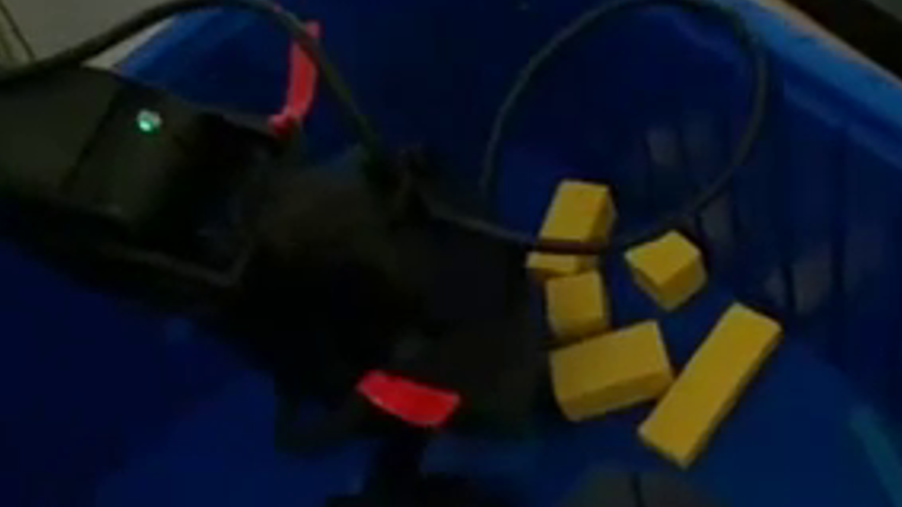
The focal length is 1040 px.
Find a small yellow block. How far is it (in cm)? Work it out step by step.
Pixel: (737, 345)
Edges: (661, 452), (761, 316)
Span in pixels = √((761 - 661)² + (452 - 316)²) = 169 px
Physical span ≈ 9.0 cm
Distance from the camera = focal length × physical span / span in pixels = 1040 × 9.0 / 169 = 55.4 cm
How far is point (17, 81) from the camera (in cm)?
38.3
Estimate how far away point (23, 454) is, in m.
0.543
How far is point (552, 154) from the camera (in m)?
0.626
